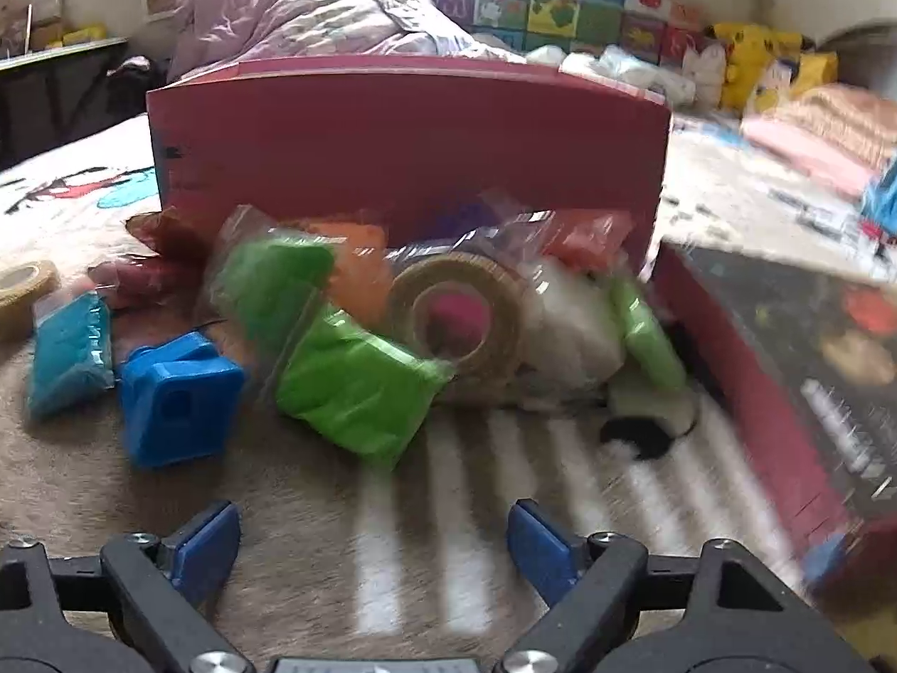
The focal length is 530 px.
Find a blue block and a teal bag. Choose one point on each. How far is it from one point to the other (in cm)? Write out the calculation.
Blue block: at (181, 398), depth: about 16.1 cm
Teal bag: at (69, 353), depth: about 18.9 cm
Offset across the image: about 6.3 cm
Depth offset = 18.9 - 16.1 = 2.8 cm
Straight-line distance = sqrt(offset across the image^2 + depth offset^2) = sqrt(6.3^2 + 2.8^2) = 6.9 cm
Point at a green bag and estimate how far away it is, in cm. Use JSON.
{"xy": [357, 398], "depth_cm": 17.2}
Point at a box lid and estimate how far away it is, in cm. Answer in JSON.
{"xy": [806, 392], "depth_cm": 16.0}
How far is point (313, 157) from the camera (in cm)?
24.5
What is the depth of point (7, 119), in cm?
157.6
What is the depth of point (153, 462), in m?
0.16
